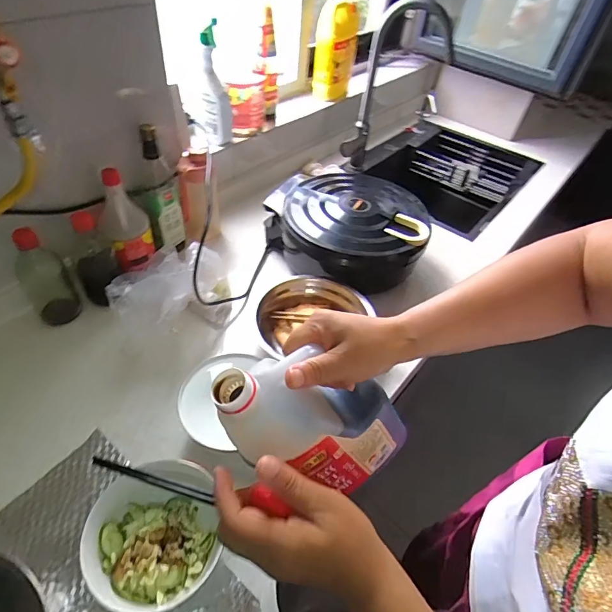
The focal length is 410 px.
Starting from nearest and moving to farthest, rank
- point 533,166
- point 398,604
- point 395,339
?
point 398,604 → point 395,339 → point 533,166

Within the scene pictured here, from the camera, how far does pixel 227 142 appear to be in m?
0.963

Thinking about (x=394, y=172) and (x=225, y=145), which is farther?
(x=394, y=172)

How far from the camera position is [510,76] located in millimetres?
1156

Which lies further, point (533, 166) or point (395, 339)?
point (533, 166)

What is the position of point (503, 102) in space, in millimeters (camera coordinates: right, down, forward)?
(678, -701, 1432)

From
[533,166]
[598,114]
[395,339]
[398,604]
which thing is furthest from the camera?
[598,114]

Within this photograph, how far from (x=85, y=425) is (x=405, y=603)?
574mm

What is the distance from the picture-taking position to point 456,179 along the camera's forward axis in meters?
1.308

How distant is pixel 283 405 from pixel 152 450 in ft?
1.155

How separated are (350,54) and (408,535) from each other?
4.664 feet

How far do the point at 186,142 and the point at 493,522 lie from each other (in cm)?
84.6

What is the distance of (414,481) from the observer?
1.374m

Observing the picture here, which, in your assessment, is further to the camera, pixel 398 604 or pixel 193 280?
pixel 193 280

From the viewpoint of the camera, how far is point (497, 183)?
1.304 m

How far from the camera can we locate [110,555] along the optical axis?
1.477 ft

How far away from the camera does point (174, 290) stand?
675mm

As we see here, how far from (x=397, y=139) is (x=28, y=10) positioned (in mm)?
1055

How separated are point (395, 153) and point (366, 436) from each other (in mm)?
1085

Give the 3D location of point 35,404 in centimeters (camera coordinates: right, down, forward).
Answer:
(-44.7, 16.1, 66.1)

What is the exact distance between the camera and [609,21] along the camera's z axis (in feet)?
4.206

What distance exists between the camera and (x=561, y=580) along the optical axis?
246 mm

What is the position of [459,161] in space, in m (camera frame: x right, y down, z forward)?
(0.524, -0.494, 1.417)
